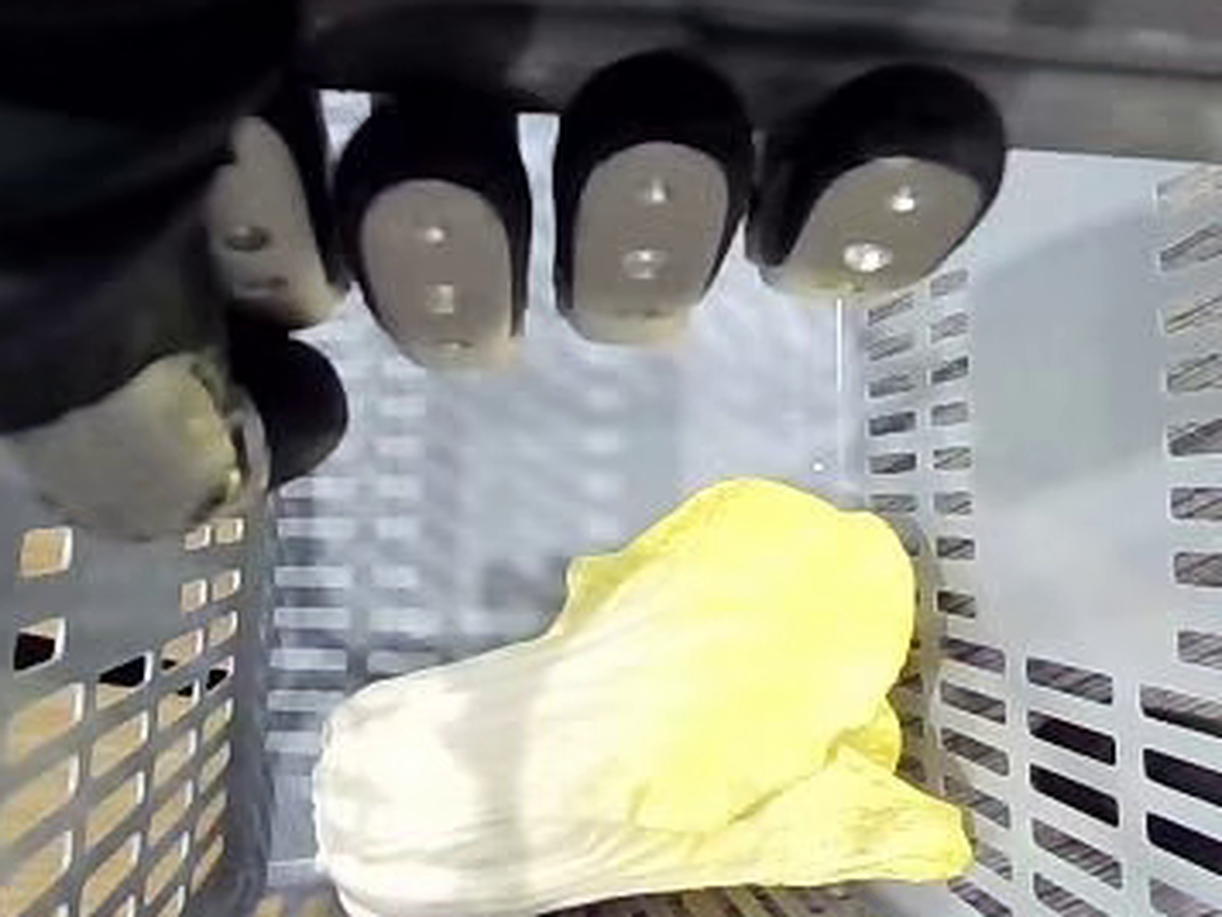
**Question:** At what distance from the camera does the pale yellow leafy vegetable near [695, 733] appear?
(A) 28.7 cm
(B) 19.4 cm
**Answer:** (A)

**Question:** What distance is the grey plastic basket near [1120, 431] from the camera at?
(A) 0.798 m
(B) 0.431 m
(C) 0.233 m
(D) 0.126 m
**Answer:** (C)

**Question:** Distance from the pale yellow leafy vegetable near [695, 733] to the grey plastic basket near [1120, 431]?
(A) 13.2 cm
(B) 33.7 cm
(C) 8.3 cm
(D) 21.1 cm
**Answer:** (A)

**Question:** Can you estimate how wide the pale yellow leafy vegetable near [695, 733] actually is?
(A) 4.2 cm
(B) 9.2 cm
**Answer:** (B)

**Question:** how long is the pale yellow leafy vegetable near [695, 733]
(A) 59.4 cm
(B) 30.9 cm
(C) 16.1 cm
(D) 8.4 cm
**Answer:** (C)

